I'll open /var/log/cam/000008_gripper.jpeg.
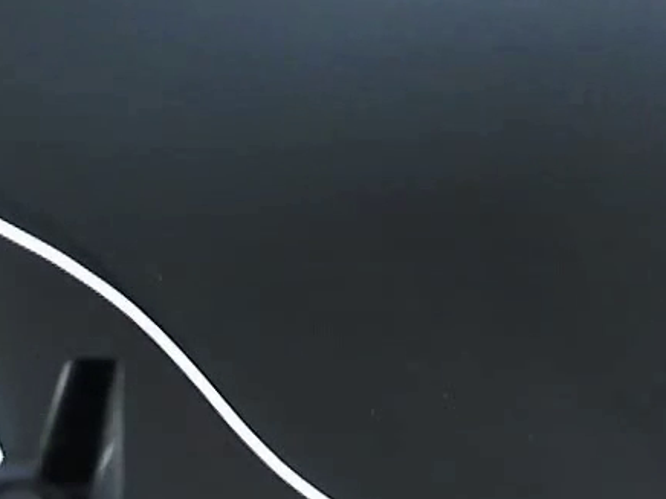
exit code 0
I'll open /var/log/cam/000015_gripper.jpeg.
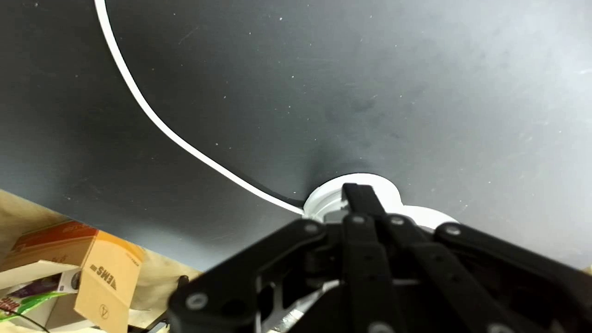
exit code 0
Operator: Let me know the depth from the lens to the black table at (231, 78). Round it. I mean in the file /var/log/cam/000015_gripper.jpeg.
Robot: 33 cm.
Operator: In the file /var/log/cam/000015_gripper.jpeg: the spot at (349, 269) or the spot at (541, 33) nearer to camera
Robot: The spot at (349, 269).
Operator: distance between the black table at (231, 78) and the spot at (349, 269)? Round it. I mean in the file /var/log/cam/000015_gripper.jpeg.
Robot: 28 cm.
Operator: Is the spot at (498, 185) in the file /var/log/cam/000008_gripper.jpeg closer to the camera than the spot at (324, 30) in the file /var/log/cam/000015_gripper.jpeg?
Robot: No.
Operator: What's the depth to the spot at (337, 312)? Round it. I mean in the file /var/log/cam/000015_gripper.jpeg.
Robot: 8 cm.
